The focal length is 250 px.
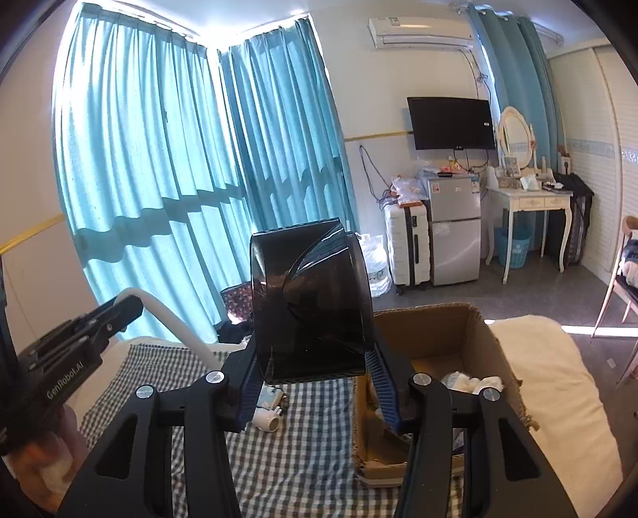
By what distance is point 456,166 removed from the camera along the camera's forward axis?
1550 mm

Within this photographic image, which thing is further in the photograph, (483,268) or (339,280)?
(483,268)

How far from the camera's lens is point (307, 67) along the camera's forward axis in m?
1.53

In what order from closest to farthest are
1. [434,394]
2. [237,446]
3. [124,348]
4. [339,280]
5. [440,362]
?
[434,394] → [339,280] → [237,446] → [440,362] → [124,348]

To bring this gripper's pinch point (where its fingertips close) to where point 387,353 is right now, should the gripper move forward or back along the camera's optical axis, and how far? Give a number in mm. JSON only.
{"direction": "back", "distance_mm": 44}

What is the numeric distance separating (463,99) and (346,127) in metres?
0.99

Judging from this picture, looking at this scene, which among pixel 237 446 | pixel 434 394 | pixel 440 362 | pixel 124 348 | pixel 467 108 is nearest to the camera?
pixel 434 394

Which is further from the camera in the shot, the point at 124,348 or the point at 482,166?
the point at 482,166

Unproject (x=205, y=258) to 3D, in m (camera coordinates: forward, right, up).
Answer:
(1.563, -0.768, 0.062)

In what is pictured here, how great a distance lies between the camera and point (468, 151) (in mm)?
1544

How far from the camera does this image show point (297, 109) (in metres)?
1.73

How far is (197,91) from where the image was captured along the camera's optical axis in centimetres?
134.9

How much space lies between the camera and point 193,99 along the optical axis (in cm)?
132.6

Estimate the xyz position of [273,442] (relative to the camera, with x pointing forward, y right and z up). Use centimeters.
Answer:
(37.3, -8.5, -32.7)

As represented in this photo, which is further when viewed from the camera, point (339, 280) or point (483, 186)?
point (483, 186)

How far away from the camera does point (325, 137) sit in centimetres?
180.4

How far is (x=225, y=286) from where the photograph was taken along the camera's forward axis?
5.965 feet

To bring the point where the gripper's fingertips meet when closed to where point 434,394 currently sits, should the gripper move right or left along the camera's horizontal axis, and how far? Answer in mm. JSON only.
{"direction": "right", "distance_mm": 35}

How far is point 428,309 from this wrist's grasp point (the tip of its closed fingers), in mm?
330

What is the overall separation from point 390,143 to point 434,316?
1.68 m

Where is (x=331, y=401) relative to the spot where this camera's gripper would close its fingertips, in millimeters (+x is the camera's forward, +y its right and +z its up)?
(310, 25, -229)

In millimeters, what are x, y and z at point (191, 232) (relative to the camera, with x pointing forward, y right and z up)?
(1381, -789, 217)

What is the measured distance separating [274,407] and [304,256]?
441mm

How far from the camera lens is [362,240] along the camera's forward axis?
1.75m

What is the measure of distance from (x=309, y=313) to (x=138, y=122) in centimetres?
148.1

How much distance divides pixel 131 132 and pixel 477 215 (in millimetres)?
2175

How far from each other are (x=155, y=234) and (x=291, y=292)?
4.263 feet
